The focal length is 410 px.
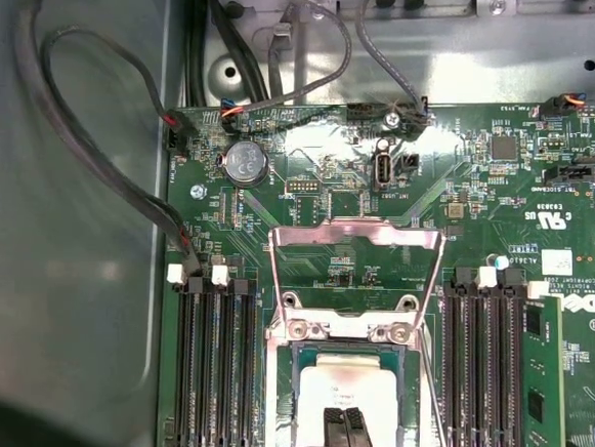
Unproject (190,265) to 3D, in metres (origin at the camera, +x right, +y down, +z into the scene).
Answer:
(-0.047, 0.018, 0.177)

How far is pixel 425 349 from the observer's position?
0.176 metres

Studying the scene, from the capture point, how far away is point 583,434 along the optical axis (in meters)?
0.175

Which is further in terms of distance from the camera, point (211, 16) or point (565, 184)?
point (211, 16)

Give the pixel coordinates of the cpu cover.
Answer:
(359,229)

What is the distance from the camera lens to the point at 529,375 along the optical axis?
0.169 m

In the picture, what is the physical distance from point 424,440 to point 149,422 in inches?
5.01

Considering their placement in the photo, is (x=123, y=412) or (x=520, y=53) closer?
(x=123, y=412)

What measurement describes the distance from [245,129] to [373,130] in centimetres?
6.3

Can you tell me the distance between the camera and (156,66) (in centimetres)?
19.6

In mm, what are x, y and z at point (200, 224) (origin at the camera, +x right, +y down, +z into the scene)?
(-48, 0, 200)

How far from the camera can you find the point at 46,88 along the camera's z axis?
0.107m

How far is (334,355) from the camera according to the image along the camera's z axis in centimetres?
18.1

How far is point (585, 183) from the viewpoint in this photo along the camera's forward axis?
0.187 metres

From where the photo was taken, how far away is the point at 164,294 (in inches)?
7.73

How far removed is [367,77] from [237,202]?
95 millimetres

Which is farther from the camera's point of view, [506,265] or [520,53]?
[520,53]

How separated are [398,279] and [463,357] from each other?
0.145ft
